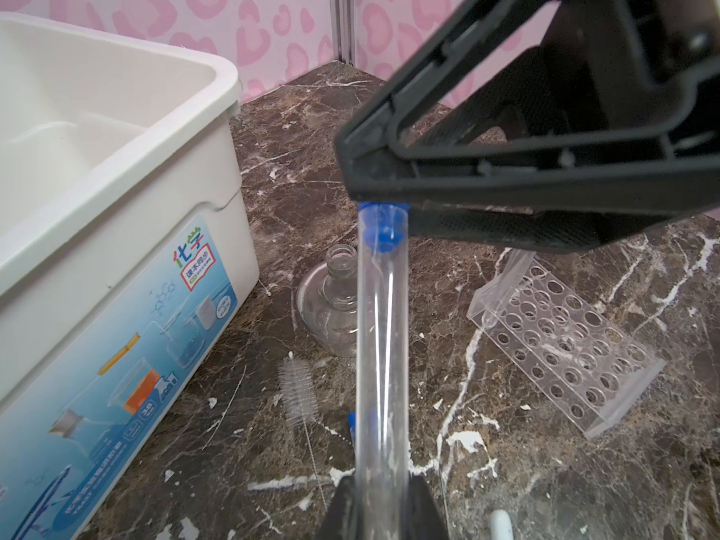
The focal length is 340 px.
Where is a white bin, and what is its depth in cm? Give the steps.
Pixel: (202, 172)
Edge pixels: (84, 29), (84, 527)
Size in the image = 527 − 29 = 498 px
Real size ≈ 30.6 cm
Depth = focal length × real size / size in the image = 340 × 30.6 / 498 = 20.9 cm
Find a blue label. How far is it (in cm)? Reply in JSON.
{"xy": [118, 366], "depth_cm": 19.5}
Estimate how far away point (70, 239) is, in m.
0.146
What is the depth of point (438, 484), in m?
0.241
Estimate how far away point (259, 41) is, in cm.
54.7
